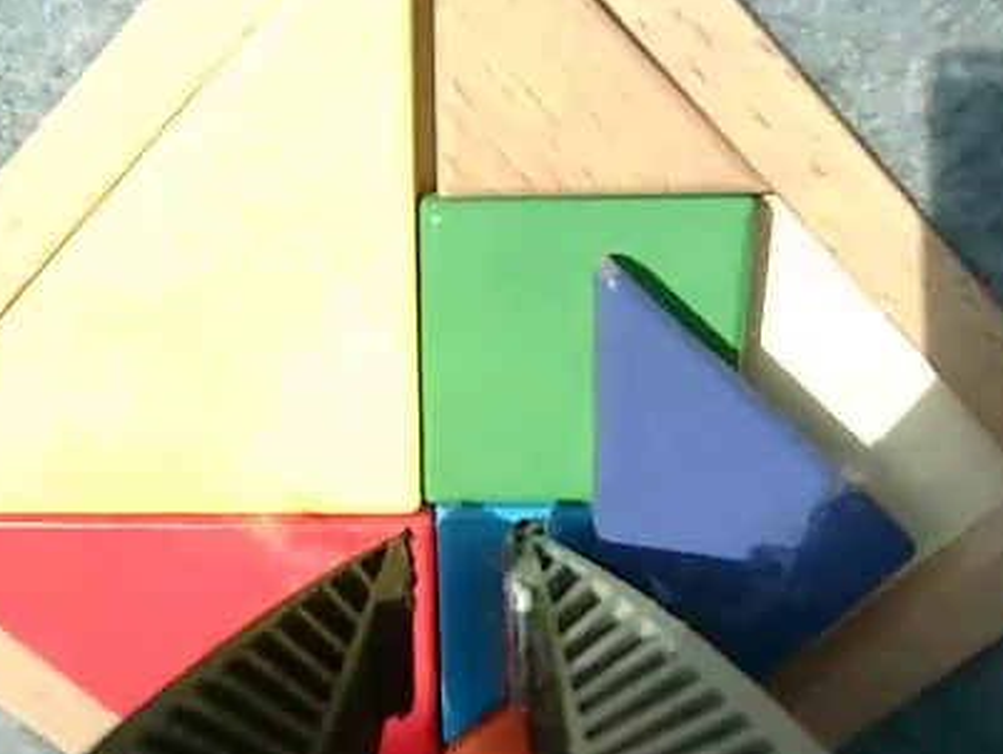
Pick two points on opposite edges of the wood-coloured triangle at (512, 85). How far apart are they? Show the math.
Real size ≈ 2.2 cm
Edge pixels: (437, 155), (599, 6)
Size in the image = √((599 − 437)² + (155 − 6)²) = 220 px
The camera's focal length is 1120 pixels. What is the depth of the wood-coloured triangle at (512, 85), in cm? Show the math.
Depth = focal length × real size / size in the image = 1120 × 2.2 / 220 = 11.2 cm
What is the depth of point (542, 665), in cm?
10.8
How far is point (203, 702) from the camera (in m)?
0.099
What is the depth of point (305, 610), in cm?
11.4
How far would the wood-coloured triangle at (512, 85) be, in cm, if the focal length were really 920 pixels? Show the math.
Depth = focal length × real size / size in the image = 920 × 2.2 / 220 = 9.2 cm
